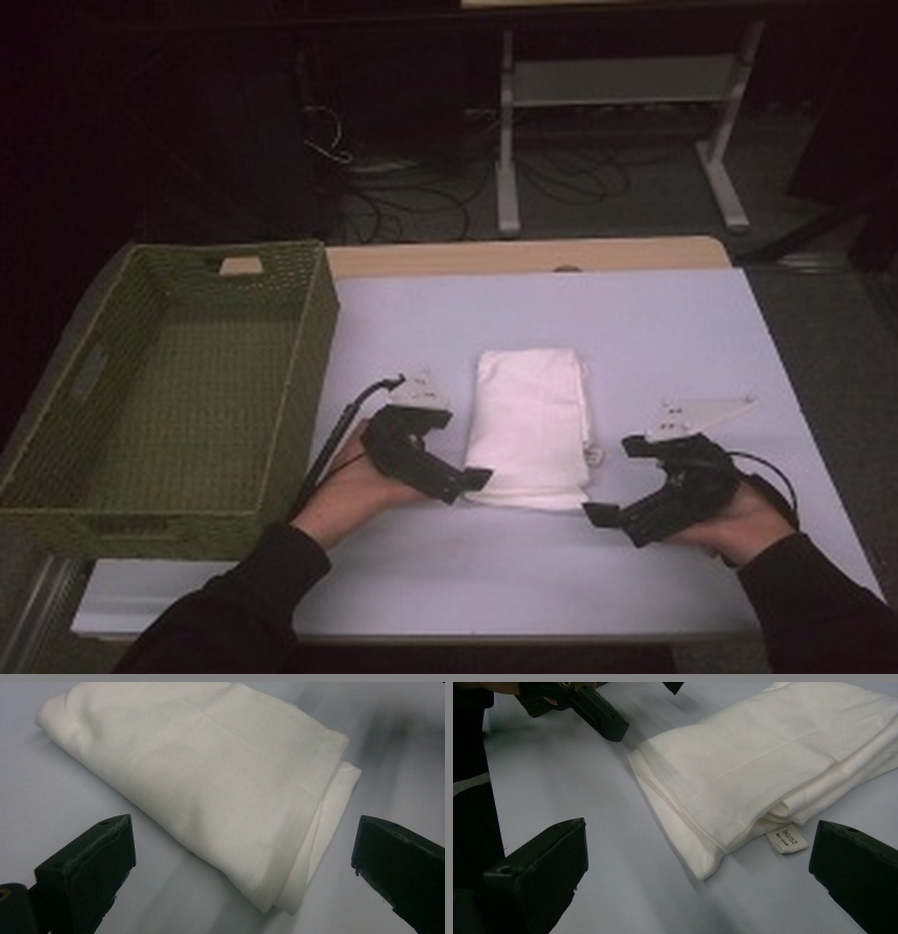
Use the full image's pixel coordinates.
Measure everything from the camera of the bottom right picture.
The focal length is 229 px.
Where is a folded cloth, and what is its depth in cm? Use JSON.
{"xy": [767, 765], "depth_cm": 17.2}
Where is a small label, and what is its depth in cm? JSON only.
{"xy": [787, 839], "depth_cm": 16.3}
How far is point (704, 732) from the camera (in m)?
0.209
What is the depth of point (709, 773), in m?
0.185
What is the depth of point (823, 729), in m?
0.186
